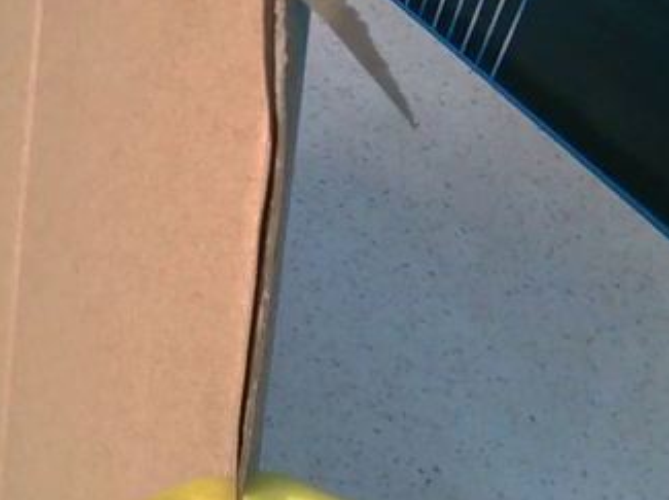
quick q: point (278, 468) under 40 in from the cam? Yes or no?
yes
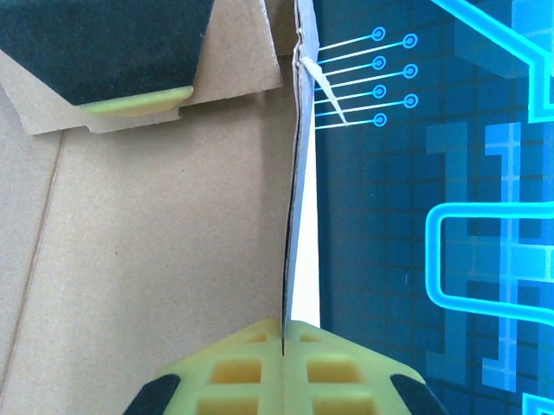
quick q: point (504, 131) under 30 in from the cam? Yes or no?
yes
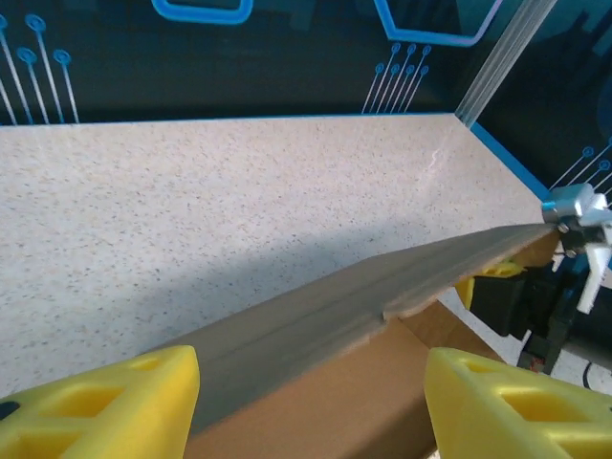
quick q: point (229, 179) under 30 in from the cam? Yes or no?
yes
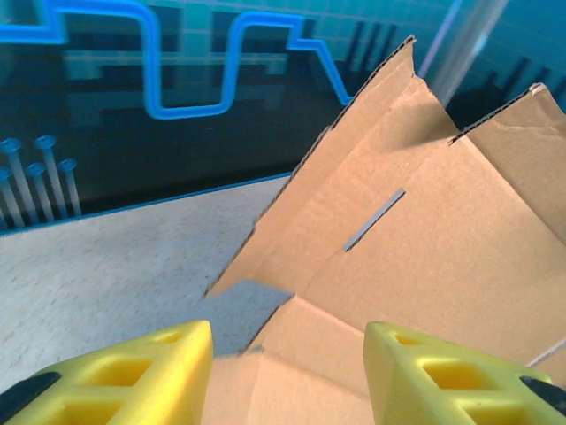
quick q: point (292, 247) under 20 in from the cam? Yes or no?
yes
